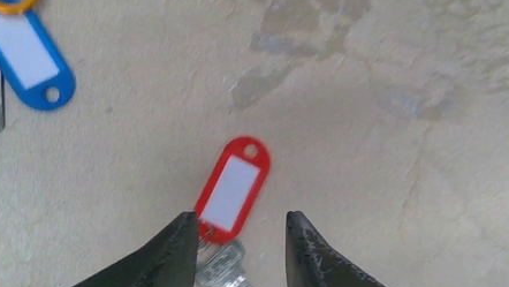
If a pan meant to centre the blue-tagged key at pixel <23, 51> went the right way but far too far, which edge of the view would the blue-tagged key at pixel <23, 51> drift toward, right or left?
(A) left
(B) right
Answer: B
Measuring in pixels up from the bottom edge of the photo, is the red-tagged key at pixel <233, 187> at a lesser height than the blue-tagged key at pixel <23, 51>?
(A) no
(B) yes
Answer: B
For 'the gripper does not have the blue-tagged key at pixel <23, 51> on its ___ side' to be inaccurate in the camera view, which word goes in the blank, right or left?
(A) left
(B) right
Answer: A
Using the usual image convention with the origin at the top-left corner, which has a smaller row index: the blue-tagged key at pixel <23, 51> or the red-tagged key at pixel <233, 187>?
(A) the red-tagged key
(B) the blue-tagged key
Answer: B
